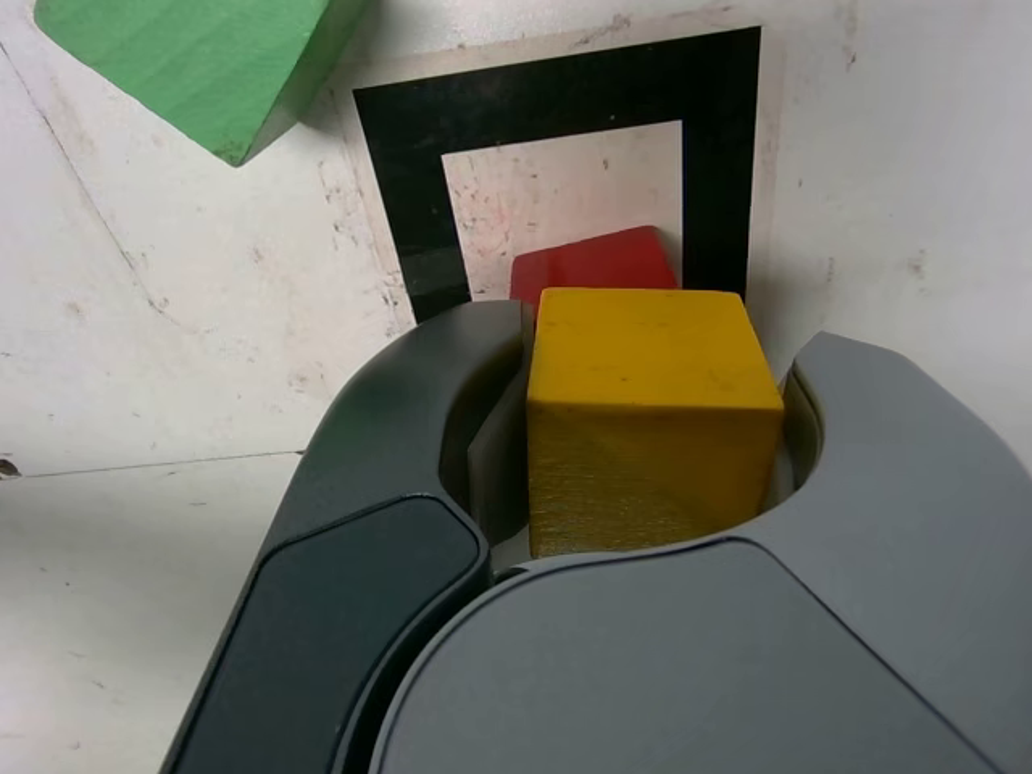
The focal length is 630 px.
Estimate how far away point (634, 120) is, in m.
0.150
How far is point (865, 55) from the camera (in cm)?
14.1
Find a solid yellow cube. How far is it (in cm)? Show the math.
Pixel: (653, 399)
Edges: (528, 422), (781, 422)
Span in pixels = 781 - 528 = 253 px
True span ~ 3.7 cm
Depth = focal length * true span / span in pixels = 630 * 3.7 / 253 = 9.2 cm
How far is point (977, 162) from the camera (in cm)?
15.4
